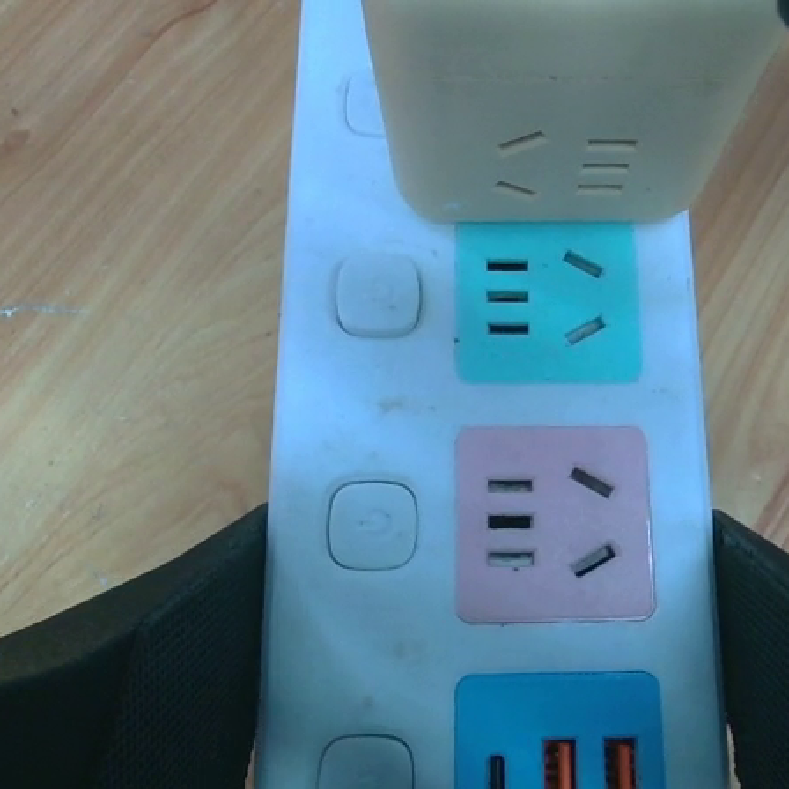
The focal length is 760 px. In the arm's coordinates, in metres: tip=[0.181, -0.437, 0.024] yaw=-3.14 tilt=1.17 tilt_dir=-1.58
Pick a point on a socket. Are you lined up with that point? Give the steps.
Socket: pixel (552, 483)
Going straight down, the gripper lands at: (497, 525)
Gap right in the picture ≈ 0.009 m
Gap up in the picture ≈ 0.004 m
Picture right, in the arm's axes = (cos(yaw), sin(yaw)) = (cos(-3.14), sin(-3.14)) = (-1.000, -0.002)
Picture up, in the arm's axes = (-sin(yaw), cos(yaw)) = (0.002, -1.000)
Move = gap right × picture right + gap up × picture up = 0.009 × (-1.000, -0.002) + 0.004 × (0.002, -1.000) = (-0.009, -0.004) m
New position = tip + move = (0.181, -0.437) + (-0.009, -0.004) = (0.172, -0.441) m
Distance to move = √((-0.009)² + (-0.004)²) = 0.010 m
Lined up (within 0.02 m)? 0.010 < 0.02, so yes
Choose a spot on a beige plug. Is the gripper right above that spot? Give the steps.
Beige plug: pixel (562, 104)
Going straight down, the gripper lands at: (497, 525)
Gap right in the picture ≈ 0.006 m
Gap up in the picture ≈ 0.049 m
Picture right, in the arm's axes = (cos(yaw), sin(yaw)) = (cos(-3.14), sin(-3.14)) = (-1.000, -0.002)
Picture up, in the arm's axes = (-sin(yaw), cos(yaw)) = (0.002, -1.000)
Move = gap right × picture right + gap up × picture up = 0.006 × (-1.000, -0.002) + 0.049 × (0.002, -1.000) = (-0.006, -0.049) m
New position = tip + move = (0.181, -0.437) + (-0.006, -0.049) = (0.175, -0.486) m
Distance to move = √((-0.006)² + (-0.049)²) = 0.049 m
Lined up (within 0.02 m)? 0.049 ≥ 0.02, so no
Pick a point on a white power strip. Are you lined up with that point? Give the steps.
White power strip: pixel (490, 700)
Going straight down, the gripper lands at: (497, 525)
Gap right in the picture ≈ -0.001 m
Gap up in the picture ≈ -0.031 m
Picture right, in the arm's axes = (cos(yaw), sin(yaw)) = (cos(-3.14), sin(-3.14)) = (-1.000, -0.002)
Picture up, in the arm's axes = (-sin(yaw), cos(yaw)) = (0.002, -1.000)
Move = gap right × picture right + gap up × picture up = -0.001 × (-1.000, -0.002) + (-0.031) × (0.002, -1.000) = (0.001, 0.031) m
New position = tip + move = (0.181, -0.437) + (0.001, 0.031) = (0.182, -0.406) m
Distance to move = √(0.001² + 0.031²) = 0.031 m
Lined up (within 0.02 m)? 0.031 ≥ 0.02, so no
